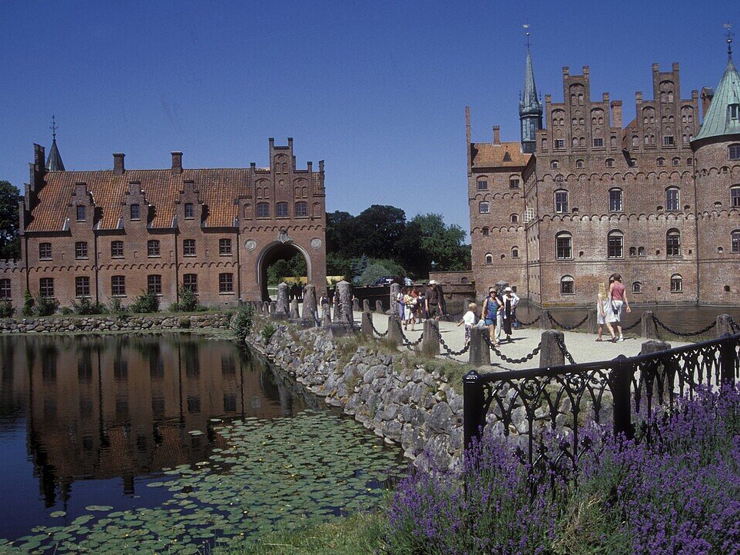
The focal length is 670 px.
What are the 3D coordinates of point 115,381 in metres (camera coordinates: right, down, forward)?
(-8.06, 3.30, 21.34)

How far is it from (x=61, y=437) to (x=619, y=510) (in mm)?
12791

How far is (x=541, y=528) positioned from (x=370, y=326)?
14.3 meters

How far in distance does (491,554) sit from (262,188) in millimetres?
43390

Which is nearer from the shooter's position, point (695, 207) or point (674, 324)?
point (674, 324)

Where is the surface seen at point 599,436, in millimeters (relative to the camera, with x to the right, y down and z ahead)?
(1746, 1206, 5023)

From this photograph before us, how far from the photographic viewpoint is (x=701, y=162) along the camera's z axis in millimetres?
42796

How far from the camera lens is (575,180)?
147 ft

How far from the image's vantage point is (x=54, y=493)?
10.4m

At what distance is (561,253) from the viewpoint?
45.2 meters

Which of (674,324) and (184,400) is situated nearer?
(184,400)

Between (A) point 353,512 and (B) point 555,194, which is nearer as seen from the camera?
(A) point 353,512

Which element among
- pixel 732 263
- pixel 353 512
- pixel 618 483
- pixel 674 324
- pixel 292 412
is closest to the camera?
pixel 618 483

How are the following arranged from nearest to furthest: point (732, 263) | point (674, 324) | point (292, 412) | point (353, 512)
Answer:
point (353, 512)
point (292, 412)
point (674, 324)
point (732, 263)

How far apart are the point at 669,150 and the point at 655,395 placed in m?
40.1

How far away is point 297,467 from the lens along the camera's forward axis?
10760 mm

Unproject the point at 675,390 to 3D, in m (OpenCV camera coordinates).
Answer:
(4.28, 1.57, 9.21)

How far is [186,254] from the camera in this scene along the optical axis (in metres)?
46.5

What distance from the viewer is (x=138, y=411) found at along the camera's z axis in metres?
16.7

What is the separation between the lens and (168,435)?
13989mm

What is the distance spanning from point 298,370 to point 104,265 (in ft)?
97.2

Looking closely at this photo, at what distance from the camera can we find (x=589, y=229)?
1766 inches

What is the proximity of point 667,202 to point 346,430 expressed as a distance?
123 feet
